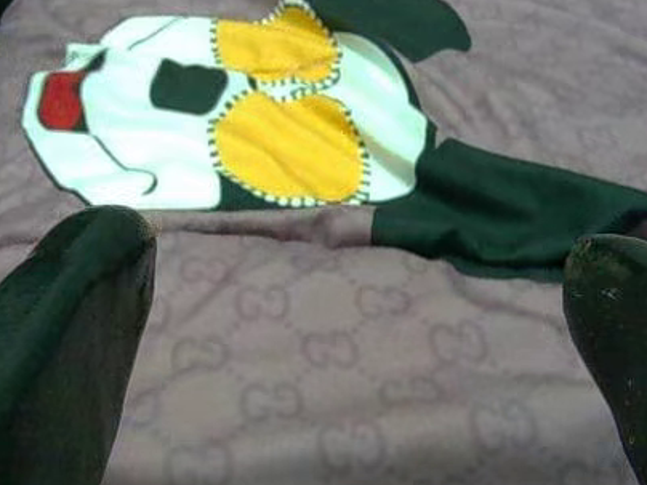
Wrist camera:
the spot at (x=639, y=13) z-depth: 37.6 centimetres
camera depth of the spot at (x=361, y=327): 19.5 centimetres
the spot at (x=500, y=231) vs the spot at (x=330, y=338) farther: The spot at (x=500, y=231)
